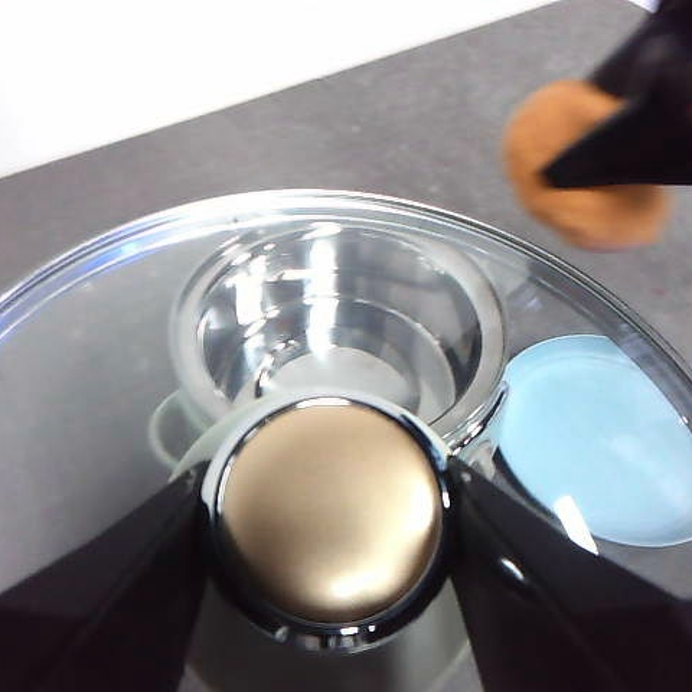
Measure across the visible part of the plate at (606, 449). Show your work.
Actual span ≈ 19.4 cm
Edges: (522, 351), (676, 544)
Apparent span = sqrt((676 - 522)^2 + (544 - 351)^2) = 247 px
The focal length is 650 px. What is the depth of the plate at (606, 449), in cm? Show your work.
Depth = focal length * actual span / apparent span = 650 * 19.4 / 247 = 51.1 cm
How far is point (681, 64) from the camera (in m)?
0.26
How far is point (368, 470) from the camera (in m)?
0.11
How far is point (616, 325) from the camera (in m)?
0.20
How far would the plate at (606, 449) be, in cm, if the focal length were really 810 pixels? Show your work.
Depth = focal length * actual span / apparent span = 810 * 19.4 / 247 = 63.6 cm
